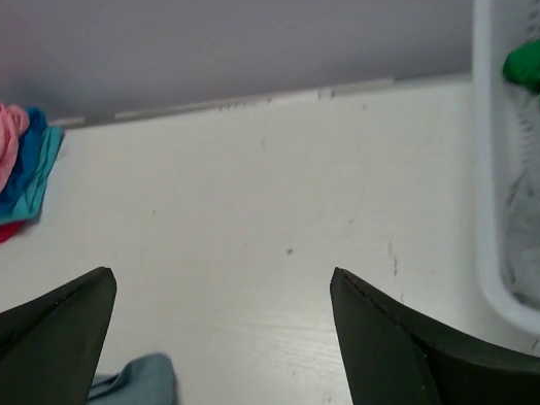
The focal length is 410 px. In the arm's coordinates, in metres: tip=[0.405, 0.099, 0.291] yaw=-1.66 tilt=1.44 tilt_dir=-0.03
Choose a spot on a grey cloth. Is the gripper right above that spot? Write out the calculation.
Grey cloth: pixel (538, 237)
Where the gripper would land: (345, 393)
Error right in the image ≈ 0.178 m
Error up in the image ≈ 0.106 m
Image right, in the arm's axes = (cos(yaw), sin(yaw)) = (cos(-1.66), sin(-1.66)) = (-0.089, -0.996)
Image up, in the arm's axes = (-sin(yaw), cos(yaw)) = (0.996, -0.089)
Move = error right × image right + error up × image up = 0.178 × (-0.089, -0.996) + 0.106 × (0.996, -0.089) = (0.090, -0.187) m
Goal = tip + move = (0.405, 0.099) + (0.090, -0.187) = (0.495, -0.088) m
Length of the move = √(0.090² + (-0.187)²) = 0.208 m
Lined up (within 0.02 m)? 0.208 ≥ 0.02, so no
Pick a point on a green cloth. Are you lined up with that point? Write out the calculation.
Green cloth: pixel (538, 72)
Where the gripper would land: (345, 393)
Error right in the image ≈ 0.229 m
Error up in the image ≈ 0.275 m
Image right, in the arm's axes = (cos(yaw), sin(yaw)) = (cos(-1.66), sin(-1.66)) = (-0.089, -0.996)
Image up, in the arm's axes = (-sin(yaw), cos(yaw)) = (0.996, -0.089)
Move = error right × image right + error up × image up = 0.229 × (-0.089, -0.996) + 0.275 × (0.996, -0.089) = (0.254, -0.253) m
Goal = tip + move = (0.405, 0.099) + (0.254, -0.253) = (0.659, -0.154) m
Length of the move = √(0.254² + (-0.253)²) = 0.359 m
Lined up (within 0.02 m)? 0.359 ≥ 0.02, so no
